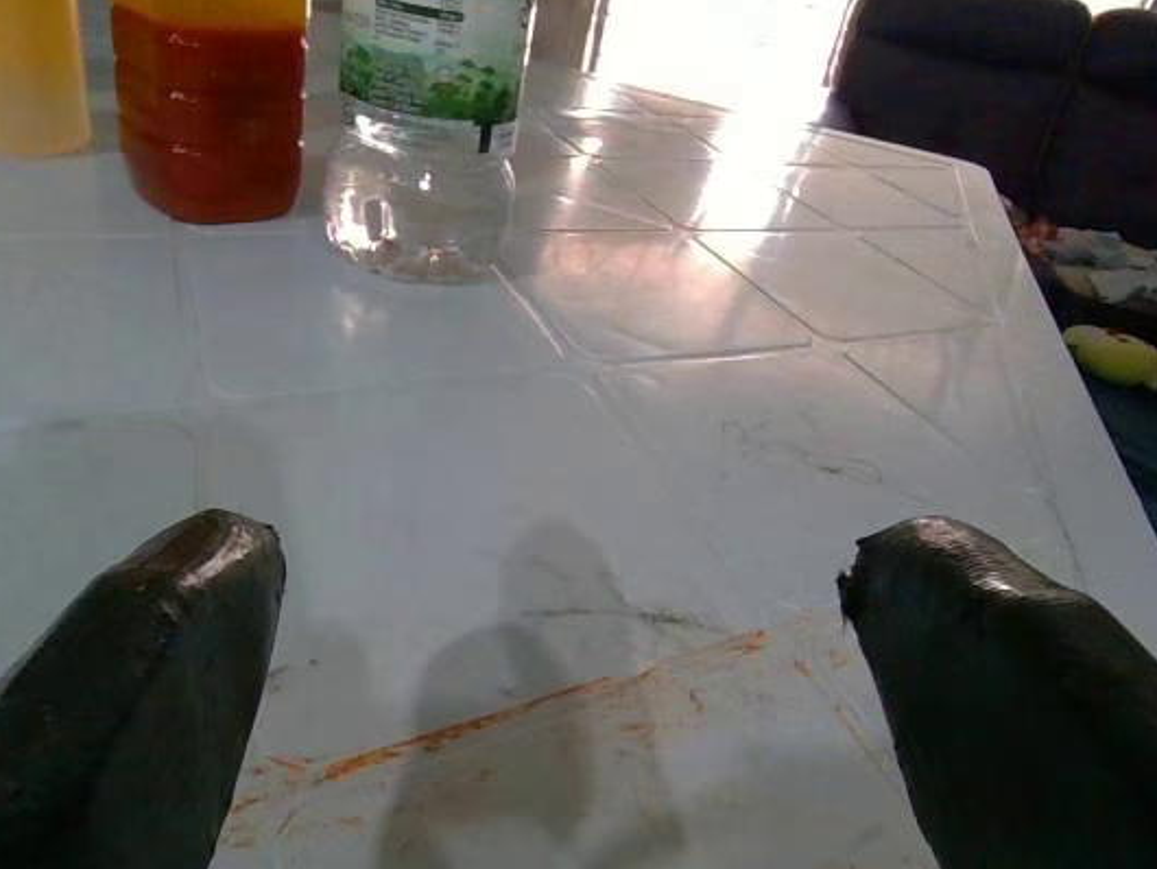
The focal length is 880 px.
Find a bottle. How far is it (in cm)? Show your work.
Location: (418, 186)
Edges: (342, 115), (514, 133)
Size in pixels = sqrt((514 - 342)^2 + (133 - 115)^2) = 173 px
Actual size: about 5.6 cm
Distance from the camera = focal length * actual size / size in pixels = 880 * 5.6 / 173 = 28.5 cm
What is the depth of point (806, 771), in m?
0.156
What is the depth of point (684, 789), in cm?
14.9
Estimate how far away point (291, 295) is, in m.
0.270
